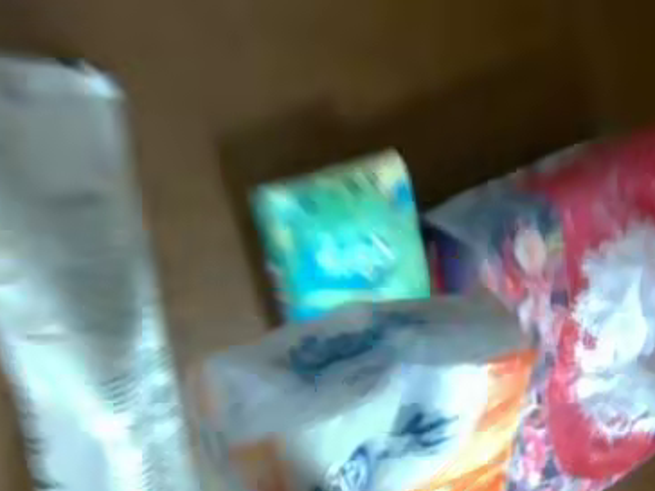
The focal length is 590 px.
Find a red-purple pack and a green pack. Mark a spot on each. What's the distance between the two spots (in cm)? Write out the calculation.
Red-purple pack: pixel (610, 308), depth ≈ 20.0 cm
Green pack: pixel (342, 234), depth ≈ 19.6 cm
Offset across the image ≈ 9.6 cm
Depth offset = 20.0 - 19.6 = 0.4 cm
Distance = √(offset across the image² + depth offset²) = √(9.6² + 0.4²) = 9.6 cm
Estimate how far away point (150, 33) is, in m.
0.20
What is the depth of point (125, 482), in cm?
16.2
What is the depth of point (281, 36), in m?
0.21
